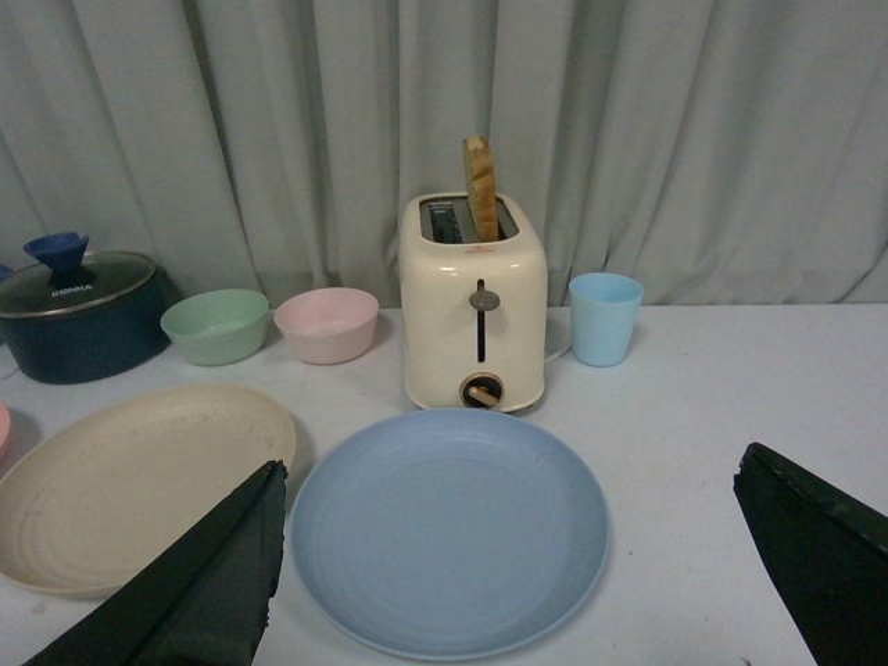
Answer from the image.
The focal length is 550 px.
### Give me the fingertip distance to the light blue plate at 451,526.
331 millimetres from the fingertips.

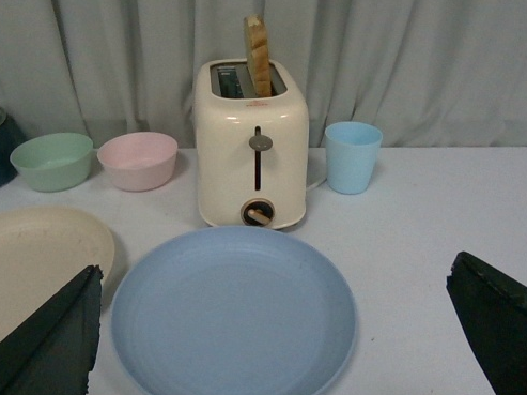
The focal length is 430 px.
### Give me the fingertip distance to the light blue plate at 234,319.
327 millimetres from the fingertips.

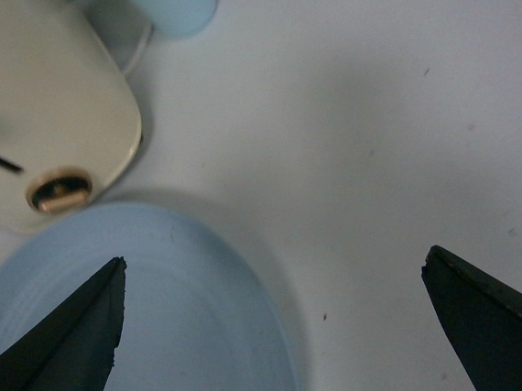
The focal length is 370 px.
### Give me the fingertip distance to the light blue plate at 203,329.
132 millimetres from the fingertips.

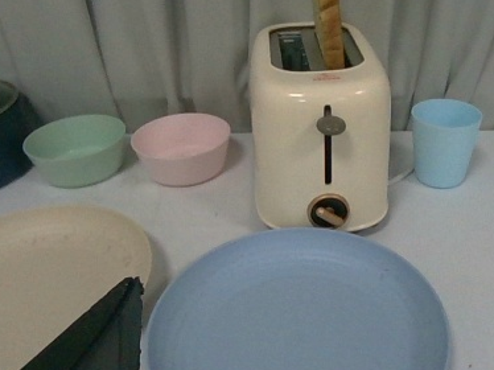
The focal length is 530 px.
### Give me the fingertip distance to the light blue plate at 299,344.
328 millimetres from the fingertips.

